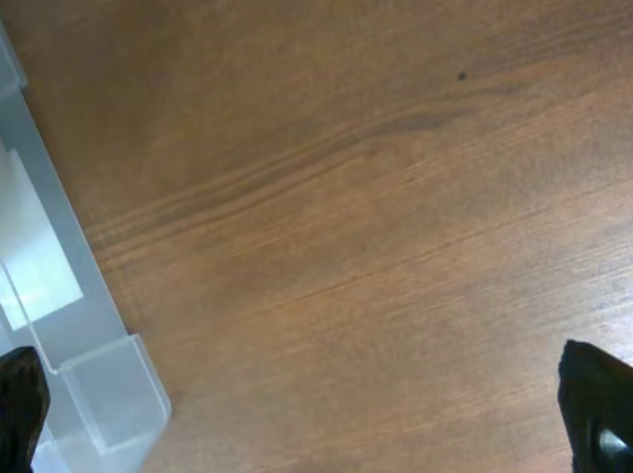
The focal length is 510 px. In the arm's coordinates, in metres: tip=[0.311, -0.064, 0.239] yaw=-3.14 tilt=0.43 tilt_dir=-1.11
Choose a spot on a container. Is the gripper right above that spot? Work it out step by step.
Container: pixel (33, 300)
Spot straight below the gripper: (368, 225)
Gap right in the picture ≈ -0.253 m
Gap up in the picture ≈ -0.065 m
Picture right, in the arm's axes = (cos(yaw), sin(yaw)) = (cos(-3.14), sin(-3.14)) = (-1.000, -0.002)
Picture up, in the arm's axes = (-sin(yaw), cos(yaw)) = (0.002, -1.000)
Move = gap right × picture right + gap up × picture up = -0.253 × (-1.000, -0.002) + (-0.065) × (0.002, -1.000) = (0.253, 0.066) m
Target = tip + move = (0.311, -0.064) + (0.253, 0.066) = (0.564, 0.002) m
Length of the move = √(0.253² + 0.066²) = 0.261 m
Lined up (within 0.02 m)? 0.261 ≥ 0.02, so no
